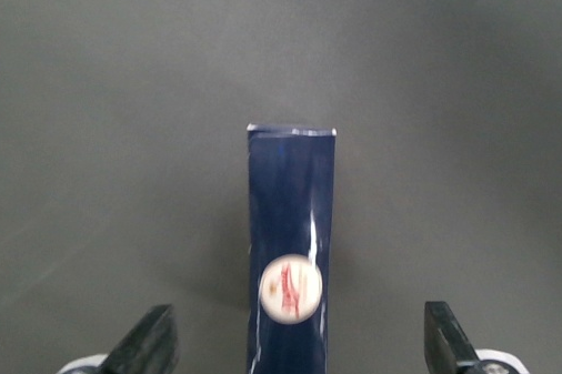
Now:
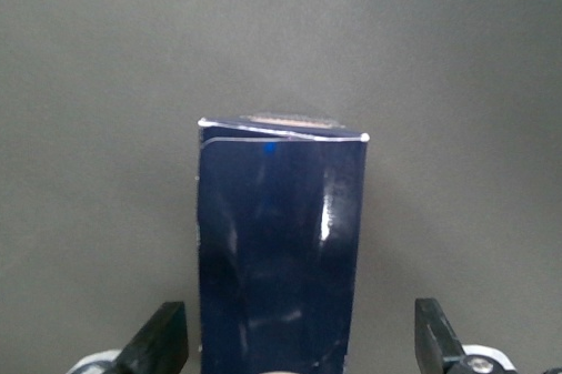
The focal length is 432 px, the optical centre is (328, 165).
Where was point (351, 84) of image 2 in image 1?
[329, 102]
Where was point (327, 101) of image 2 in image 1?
[313, 114]
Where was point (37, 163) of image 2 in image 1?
[110, 164]
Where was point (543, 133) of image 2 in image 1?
[464, 131]
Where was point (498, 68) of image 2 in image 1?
[430, 87]
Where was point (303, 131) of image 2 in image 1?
[302, 129]
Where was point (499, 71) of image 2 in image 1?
[431, 89]
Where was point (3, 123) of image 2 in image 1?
[88, 137]
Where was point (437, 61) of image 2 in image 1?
[388, 84]
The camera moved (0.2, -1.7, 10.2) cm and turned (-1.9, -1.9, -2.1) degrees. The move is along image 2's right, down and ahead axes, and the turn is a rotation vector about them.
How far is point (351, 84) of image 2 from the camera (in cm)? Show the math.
In image 1: (329, 102)
Lens distortion: small
With the camera's turn undone = (329, 102) rotated by (1.9, 1.9, 2.1) degrees = (346, 88)
Disparity in x = 346 - 351 = -5 px, too small to triangulate
Depth by eye ≈ 23.3 cm
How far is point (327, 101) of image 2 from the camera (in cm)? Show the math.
In image 1: (313, 114)
Lens distortion: small
With the camera's turn undone = (313, 114) rotated by (1.9, 1.9, 2.1) degrees = (329, 99)
Disparity in x = 329 - 327 = 2 px, too small to triangulate
Depth by eye ≈ 23.4 cm
